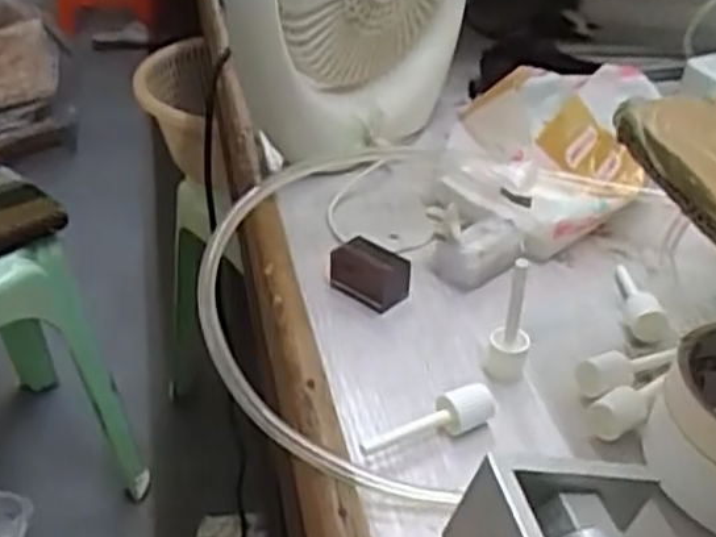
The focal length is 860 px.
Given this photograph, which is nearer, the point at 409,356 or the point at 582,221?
the point at 409,356

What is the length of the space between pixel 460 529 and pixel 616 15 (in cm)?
71.8

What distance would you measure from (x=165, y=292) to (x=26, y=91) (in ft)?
2.66

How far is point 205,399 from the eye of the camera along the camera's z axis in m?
1.37

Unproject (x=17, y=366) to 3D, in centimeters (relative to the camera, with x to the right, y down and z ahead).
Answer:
(-55.3, 16.0, 139.6)

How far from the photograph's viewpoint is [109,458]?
1224mm

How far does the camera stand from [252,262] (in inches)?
18.94

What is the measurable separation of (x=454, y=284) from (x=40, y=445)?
122.8cm

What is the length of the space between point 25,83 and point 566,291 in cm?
168.9

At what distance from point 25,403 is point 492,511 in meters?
1.38

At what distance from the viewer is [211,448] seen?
1402 mm

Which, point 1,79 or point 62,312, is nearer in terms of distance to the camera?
point 62,312

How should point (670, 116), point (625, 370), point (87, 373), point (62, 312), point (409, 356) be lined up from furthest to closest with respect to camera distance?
point (87, 373) > point (62, 312) > point (409, 356) > point (625, 370) > point (670, 116)

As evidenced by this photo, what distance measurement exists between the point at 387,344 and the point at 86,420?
1.14 metres

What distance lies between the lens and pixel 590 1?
2.773 ft

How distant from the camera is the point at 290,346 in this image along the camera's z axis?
41.8 cm

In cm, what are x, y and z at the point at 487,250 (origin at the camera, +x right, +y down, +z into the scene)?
(7.1, -1.0, 46.8)

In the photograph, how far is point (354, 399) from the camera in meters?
0.41

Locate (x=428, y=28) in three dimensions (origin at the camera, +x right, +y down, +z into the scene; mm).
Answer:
(50, -171, 611)

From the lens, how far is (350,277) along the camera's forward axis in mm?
471

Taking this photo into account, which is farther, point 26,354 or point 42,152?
point 42,152

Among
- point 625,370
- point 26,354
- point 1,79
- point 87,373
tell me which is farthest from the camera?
point 1,79

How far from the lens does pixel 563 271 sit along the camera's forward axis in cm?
49.1
